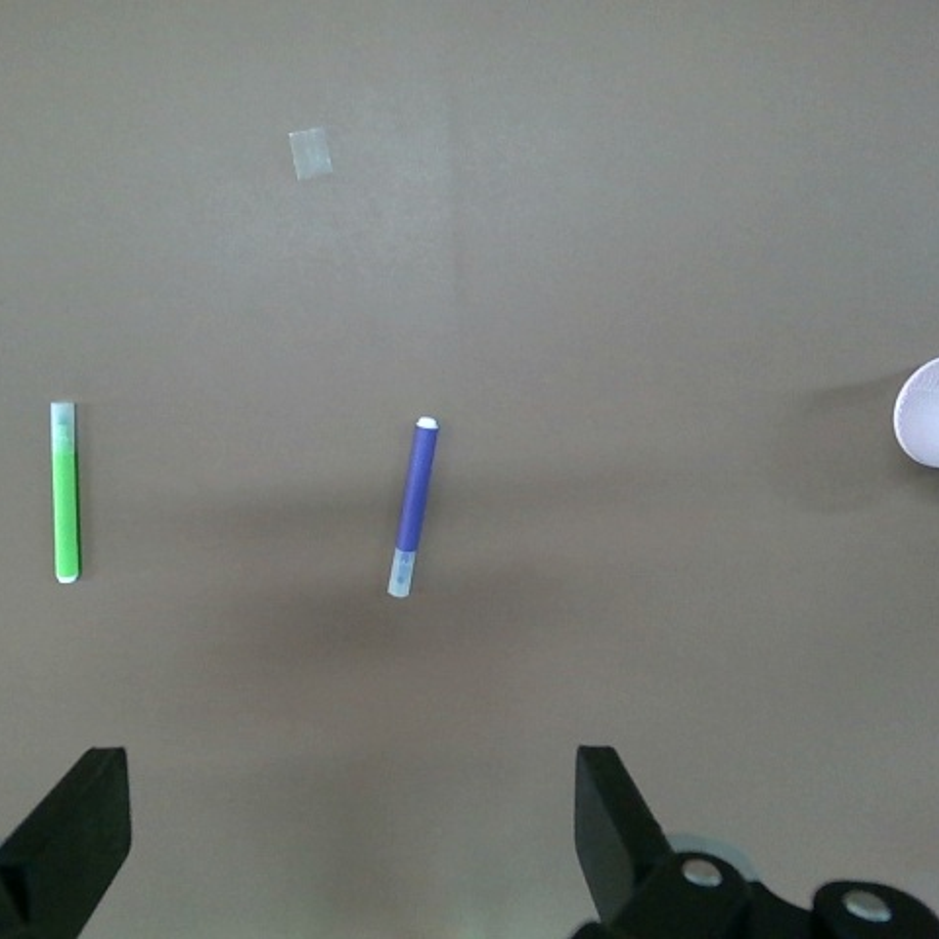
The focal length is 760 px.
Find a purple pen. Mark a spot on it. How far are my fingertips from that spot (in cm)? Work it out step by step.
Where the fingertips would meet: at (353, 764), depth ≈ 16.4 cm
Purple pen: at (427, 429), depth ≈ 52.9 cm
Forward = object depth - fingertip depth = 52.9 - 16.4 = 36.5 cm
Right of the fingertips ≈ 2.9 cm
Down from the fingertips ≈ -9.6 cm
Distance = √(forward² + right² + down²) = √(36.5² + 2.9² + (-9.6)²) = 37.9 cm
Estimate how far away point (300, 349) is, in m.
0.522
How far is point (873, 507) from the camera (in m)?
0.554
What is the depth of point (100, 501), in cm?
54.0
